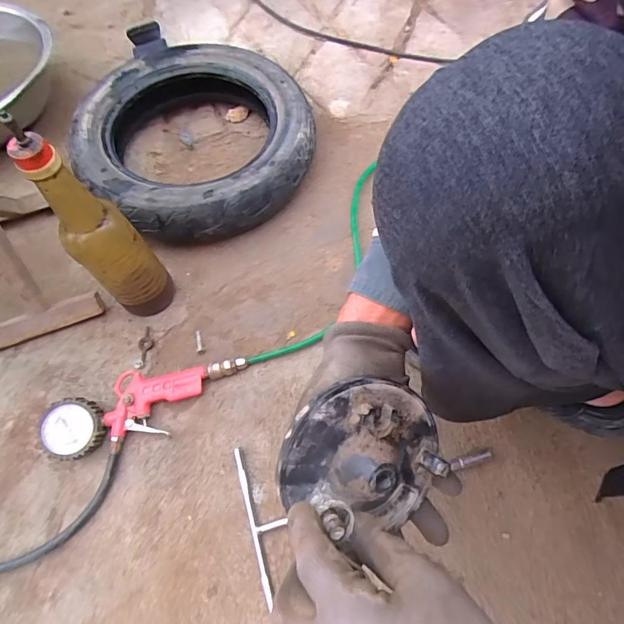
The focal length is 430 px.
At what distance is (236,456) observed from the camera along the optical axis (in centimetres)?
51.5

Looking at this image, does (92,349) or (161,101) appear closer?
(92,349)

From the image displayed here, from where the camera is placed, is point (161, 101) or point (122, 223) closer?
point (122, 223)

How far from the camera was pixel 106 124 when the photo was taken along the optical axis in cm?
67.8

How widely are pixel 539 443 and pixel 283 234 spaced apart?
0.450 metres

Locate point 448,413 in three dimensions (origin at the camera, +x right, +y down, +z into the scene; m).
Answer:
(0.139, 0.103, 0.437)

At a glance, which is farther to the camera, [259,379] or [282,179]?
[282,179]

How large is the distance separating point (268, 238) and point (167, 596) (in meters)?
0.475

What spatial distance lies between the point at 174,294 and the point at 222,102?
0.401 meters

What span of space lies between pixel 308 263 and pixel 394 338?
12.43 inches

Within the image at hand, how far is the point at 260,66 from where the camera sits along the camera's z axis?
2.402 feet

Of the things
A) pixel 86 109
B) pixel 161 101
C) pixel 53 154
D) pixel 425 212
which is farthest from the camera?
pixel 161 101

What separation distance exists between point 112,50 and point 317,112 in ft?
1.497

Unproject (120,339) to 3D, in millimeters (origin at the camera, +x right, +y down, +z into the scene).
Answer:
(-263, 38, 589)

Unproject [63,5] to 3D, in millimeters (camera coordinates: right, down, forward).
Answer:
(-556, -687, 961)

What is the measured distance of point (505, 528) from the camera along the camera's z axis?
0.483 metres

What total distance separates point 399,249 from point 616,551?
48.6 cm

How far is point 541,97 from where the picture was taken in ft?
0.490

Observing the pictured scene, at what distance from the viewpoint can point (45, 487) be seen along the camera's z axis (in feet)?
1.693

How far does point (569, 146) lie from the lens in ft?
0.479

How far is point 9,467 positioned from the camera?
52.6cm

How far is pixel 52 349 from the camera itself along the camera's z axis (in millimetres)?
584

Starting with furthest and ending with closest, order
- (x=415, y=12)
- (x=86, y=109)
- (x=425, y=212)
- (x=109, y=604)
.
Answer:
(x=415, y=12) > (x=86, y=109) > (x=109, y=604) > (x=425, y=212)
